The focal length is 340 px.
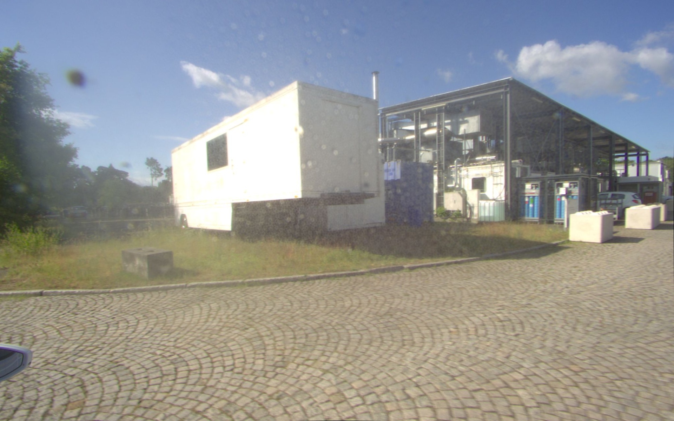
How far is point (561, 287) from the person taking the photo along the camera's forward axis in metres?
5.40

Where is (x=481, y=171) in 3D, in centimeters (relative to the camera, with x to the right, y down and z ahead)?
(775, -232, 1850)

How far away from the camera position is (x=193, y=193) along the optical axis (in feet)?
44.0

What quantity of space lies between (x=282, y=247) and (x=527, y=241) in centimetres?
706

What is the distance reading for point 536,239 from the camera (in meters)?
10.4

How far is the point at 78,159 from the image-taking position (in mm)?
28396

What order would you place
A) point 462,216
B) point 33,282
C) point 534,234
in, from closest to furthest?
point 33,282
point 534,234
point 462,216

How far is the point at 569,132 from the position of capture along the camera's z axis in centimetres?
3205

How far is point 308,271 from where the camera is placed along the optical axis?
662 centimetres

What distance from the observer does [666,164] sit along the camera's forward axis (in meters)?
54.0

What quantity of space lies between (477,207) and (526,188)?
2475mm

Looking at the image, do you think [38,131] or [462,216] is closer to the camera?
[462,216]

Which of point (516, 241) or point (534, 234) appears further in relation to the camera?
point (534, 234)

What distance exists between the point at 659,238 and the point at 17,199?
24972 mm

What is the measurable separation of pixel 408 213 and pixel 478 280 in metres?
9.06

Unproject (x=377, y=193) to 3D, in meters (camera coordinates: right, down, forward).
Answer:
(1.05, -0.60, 8.99)

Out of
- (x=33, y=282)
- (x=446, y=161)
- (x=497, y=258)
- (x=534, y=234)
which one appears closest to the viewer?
(x=33, y=282)

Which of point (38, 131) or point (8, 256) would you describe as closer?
point (8, 256)

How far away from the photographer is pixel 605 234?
1025cm

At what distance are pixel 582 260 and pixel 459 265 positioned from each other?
2796mm

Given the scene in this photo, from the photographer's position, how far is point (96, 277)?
21.3 ft

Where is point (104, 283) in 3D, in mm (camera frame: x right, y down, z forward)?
(-4204, 1153, 6223)

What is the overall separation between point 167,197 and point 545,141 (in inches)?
1339
